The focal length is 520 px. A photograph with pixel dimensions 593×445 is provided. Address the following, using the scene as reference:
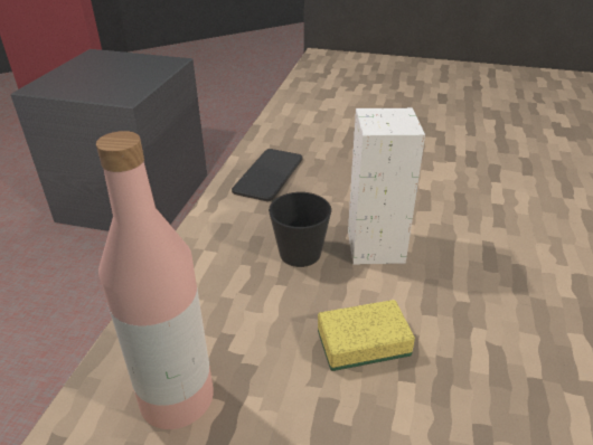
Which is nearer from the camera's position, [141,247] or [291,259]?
[141,247]

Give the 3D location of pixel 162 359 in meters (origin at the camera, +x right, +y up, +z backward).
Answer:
(-0.117, -0.119, -0.463)

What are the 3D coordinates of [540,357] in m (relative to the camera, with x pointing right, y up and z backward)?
(0.277, -0.153, -0.590)

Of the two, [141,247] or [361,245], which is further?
[361,245]

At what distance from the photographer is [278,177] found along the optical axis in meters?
0.883

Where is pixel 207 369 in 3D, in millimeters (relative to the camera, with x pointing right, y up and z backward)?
(-88, -145, -524)

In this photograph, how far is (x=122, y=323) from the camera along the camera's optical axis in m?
0.440

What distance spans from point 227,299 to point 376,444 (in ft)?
0.841

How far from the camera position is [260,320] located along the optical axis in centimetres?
63.8

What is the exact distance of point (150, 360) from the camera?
462 mm

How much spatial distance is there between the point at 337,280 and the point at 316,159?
0.318 m

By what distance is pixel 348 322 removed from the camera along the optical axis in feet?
1.946

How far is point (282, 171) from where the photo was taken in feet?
2.943

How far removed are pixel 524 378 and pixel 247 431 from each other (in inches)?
11.86

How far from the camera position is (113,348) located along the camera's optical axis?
1.991 feet

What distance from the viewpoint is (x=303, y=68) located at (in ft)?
4.296

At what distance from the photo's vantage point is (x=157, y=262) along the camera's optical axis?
0.413m

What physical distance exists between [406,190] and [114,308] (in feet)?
1.221

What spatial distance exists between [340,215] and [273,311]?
0.222 meters

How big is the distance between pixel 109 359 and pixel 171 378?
0.150 meters
